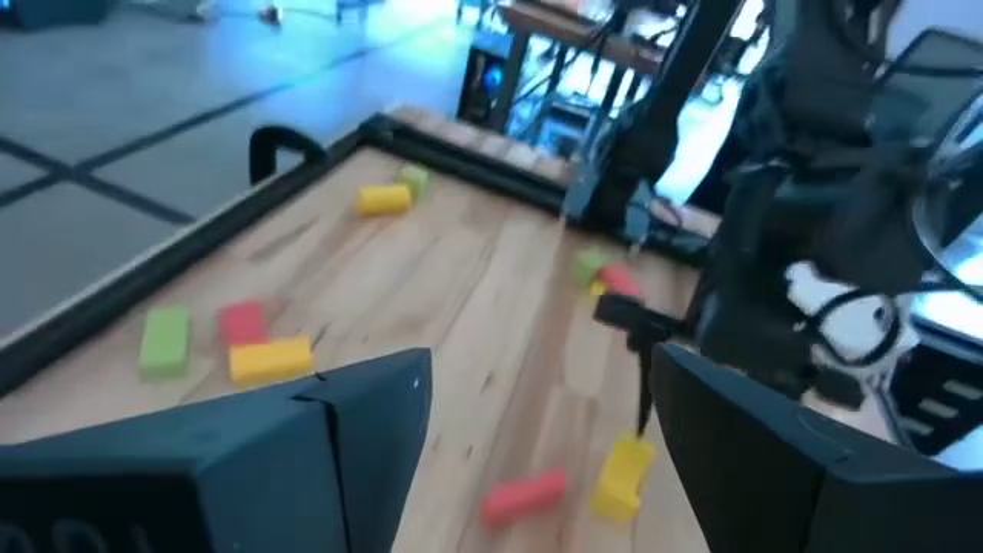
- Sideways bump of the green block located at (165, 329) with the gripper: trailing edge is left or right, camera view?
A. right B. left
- A
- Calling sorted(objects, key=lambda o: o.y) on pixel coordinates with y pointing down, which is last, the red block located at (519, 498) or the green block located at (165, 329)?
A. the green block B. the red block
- B
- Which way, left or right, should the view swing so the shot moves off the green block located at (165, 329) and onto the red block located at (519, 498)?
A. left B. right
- B
